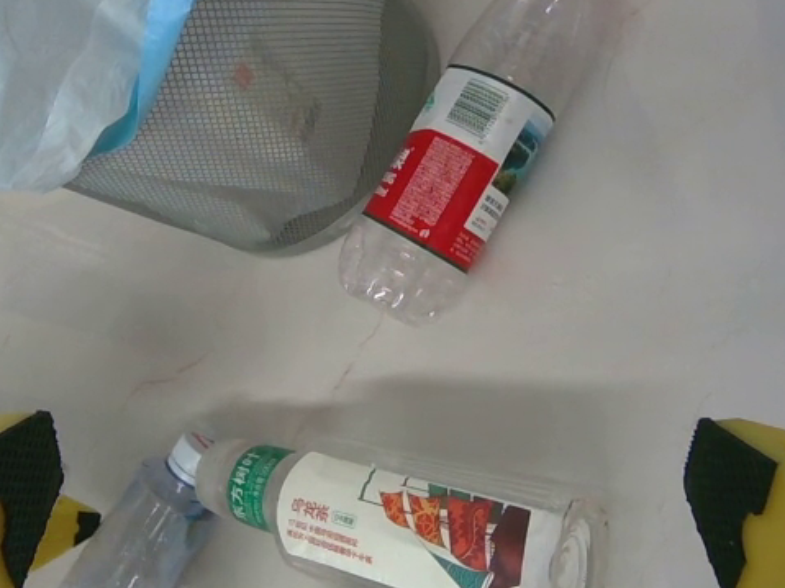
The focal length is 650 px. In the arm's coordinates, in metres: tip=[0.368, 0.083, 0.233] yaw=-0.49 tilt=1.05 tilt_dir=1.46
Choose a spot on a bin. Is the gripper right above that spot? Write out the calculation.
Bin: at (277, 110)
Spot straight below the gripper: (667, 508)
Offset right in the picture ≈ -0.124 m
Offset up in the picture ≈ 0.177 m
Picture right, in the arm's axes = (cos(yaw), sin(yaw)) = (cos(-0.49), sin(-0.49)) = (0.882, -0.471)
Picture up, in the arm's axes = (-sin(yaw), cos(yaw)) = (0.471, 0.882)
Move = offset right × picture right + offset up × picture up = -0.124 × (0.882, -0.471) + 0.177 × (0.471, 0.882) = (-0.026, 0.215) m
Goal = tip + move = (0.368, 0.083) + (-0.026, 0.215) = (0.342, 0.298) m
Length of the move = √((-0.026)² + 0.215²) = 0.217 m
Lined up (within 0.02 m)? 0.217 ≥ 0.02, so no
